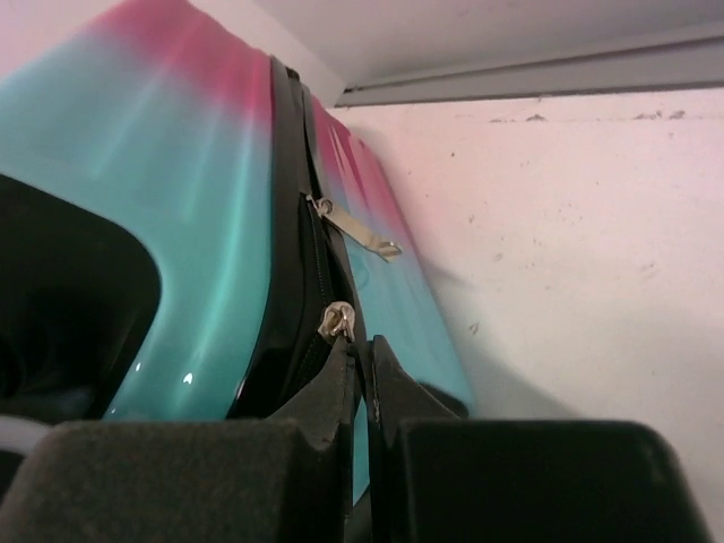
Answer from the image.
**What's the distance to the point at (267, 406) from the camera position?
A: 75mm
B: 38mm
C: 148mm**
C

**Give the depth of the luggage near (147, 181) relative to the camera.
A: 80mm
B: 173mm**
B

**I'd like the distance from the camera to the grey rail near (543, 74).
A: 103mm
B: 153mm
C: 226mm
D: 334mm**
D

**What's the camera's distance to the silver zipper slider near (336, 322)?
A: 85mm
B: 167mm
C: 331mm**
B

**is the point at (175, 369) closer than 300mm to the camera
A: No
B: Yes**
B

